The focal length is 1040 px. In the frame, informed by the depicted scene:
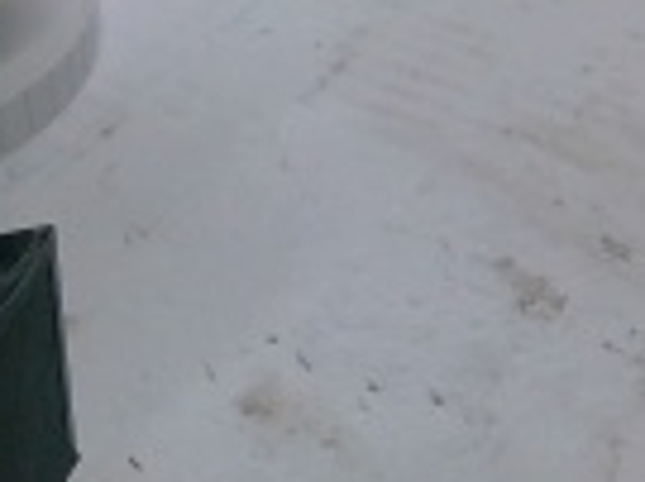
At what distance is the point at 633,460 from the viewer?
0.716 ft

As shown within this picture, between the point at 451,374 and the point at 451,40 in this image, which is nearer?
the point at 451,374

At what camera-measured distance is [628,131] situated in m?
0.308

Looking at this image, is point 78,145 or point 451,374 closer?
point 451,374

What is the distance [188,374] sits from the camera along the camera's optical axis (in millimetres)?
223

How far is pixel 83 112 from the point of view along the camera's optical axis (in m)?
0.285

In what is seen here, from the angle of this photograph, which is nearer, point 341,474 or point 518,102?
point 341,474

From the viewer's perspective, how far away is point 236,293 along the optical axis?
9.51 inches

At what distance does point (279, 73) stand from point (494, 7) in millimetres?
88

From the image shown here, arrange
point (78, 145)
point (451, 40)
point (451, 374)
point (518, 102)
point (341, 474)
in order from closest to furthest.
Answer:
point (341, 474)
point (451, 374)
point (78, 145)
point (518, 102)
point (451, 40)

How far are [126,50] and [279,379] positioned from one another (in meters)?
0.130

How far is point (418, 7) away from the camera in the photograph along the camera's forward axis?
0.346 m

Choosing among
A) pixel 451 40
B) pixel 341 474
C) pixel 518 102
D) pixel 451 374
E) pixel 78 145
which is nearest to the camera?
pixel 341 474

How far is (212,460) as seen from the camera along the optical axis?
0.207 m

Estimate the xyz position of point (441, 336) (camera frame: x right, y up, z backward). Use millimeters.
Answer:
(28, -22, -238)

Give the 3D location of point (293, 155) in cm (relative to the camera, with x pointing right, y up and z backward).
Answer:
(-0.8, 2.3, -28.1)

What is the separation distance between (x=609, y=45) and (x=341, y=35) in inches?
3.54

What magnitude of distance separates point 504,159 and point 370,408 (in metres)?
0.099

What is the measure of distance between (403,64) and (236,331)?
0.122 m

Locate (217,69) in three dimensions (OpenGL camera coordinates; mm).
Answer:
(-31, 50, -307)

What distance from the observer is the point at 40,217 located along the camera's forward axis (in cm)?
25.3

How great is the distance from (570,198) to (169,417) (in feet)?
0.425

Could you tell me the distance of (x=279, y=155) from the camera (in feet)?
0.921
